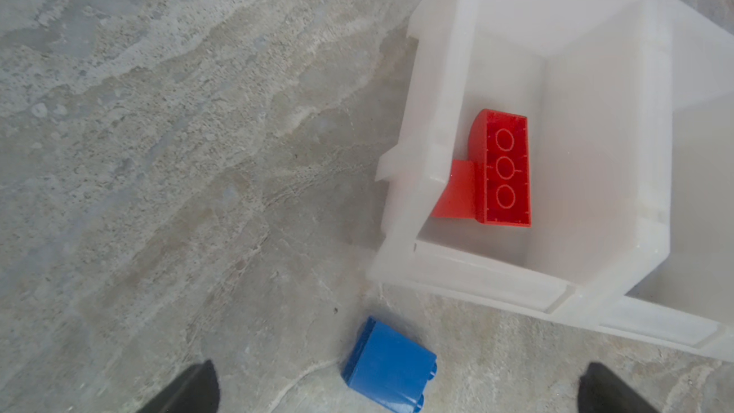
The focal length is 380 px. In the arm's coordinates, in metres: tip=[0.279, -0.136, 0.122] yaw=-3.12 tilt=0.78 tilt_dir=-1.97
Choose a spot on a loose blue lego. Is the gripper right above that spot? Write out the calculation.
Loose blue lego: at (386, 364)
Where the gripper would land: (321, 315)
Gap right in the picture ≈ 0.030 m
Gap up in the picture ≈ -0.022 m
Picture right, in the arm's axes = (cos(yaw), sin(yaw)) = (cos(-3.12), sin(-3.12)) = (-1.000, -0.022)
Picture up, in the arm's axes = (-sin(yaw), cos(yaw)) = (0.022, -1.000)
Move = gap right · picture right + gap up · picture up = 0.030 · (-1.000, -0.022) + (-0.022) · (0.022, -1.000) = (-0.030, 0.021) m
Target = tip + move = (0.279, -0.136) + (-0.030, 0.021) = (0.249, -0.115) m
Distance to move = √((-0.030)² + 0.021²) = 0.037 m
Lined up (within 0.02 m)? 0.037 ≥ 0.02, so no
